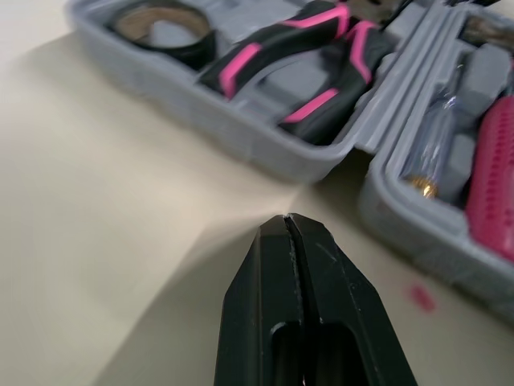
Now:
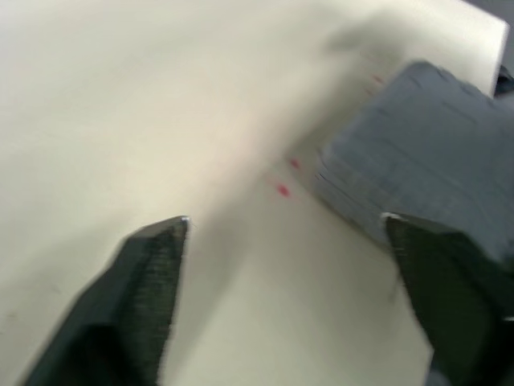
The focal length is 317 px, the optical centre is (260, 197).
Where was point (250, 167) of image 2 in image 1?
hidden
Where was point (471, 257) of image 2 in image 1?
on the gripper
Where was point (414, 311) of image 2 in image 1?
on the gripper
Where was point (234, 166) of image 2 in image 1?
hidden
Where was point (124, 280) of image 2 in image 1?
on the gripper
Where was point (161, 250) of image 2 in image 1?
on the gripper
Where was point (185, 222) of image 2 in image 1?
on the gripper
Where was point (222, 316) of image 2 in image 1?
out of view
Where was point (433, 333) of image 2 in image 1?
on the gripper
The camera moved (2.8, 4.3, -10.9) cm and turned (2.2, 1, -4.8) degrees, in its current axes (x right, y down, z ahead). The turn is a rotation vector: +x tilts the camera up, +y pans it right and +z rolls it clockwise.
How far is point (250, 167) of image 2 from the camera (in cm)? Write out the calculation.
Match in image 1: hidden, so can't triangulate
Estimated depth: about 19.5 cm
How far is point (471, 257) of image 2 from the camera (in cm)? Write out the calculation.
Match in image 1: it moves with the camera, so can't triangulate
Estimated depth: about 6.7 cm
